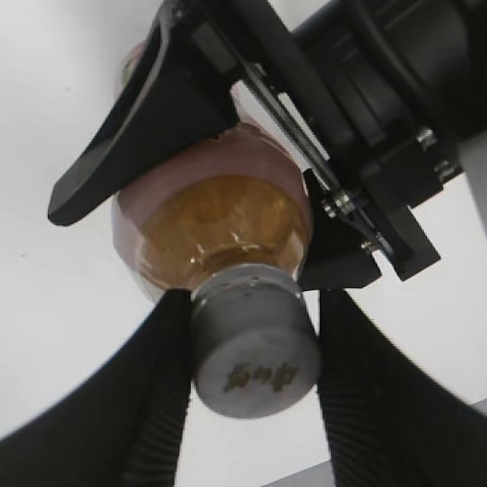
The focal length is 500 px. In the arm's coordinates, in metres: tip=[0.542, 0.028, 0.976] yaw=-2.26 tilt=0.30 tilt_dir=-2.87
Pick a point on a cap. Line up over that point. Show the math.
Cap: pixel (256, 349)
Going straight down, the gripper lands at: (257, 329)
Offset right in the picture ≈ -0.005 m
Offset up in the picture ≈ 0.009 m (measured in the arm's xy plane; from this camera angle, the point appears below the landing spot)
Picture right, in the arm's axes = (cos(yaw), sin(yaw)) = (cos(-2.26), sin(-2.26)) = (-0.636, -0.772)
Picture up, in the arm's axes = (-sin(yaw), cos(yaw)) = (0.772, -0.636)
Move = offset right × picture right + offset up × picture up = -0.005 × (-0.636, -0.772) + 0.009 × (0.772, -0.636) = (0.010, -0.002) m
New position = tip + move = (0.542, 0.028) + (0.010, -0.002) = (0.552, 0.026) m
Length of the move = √(0.010² + (-0.002)²) = 0.010 m
Already lined up (within 0.02 m)? 0.010 < 0.02, so yes
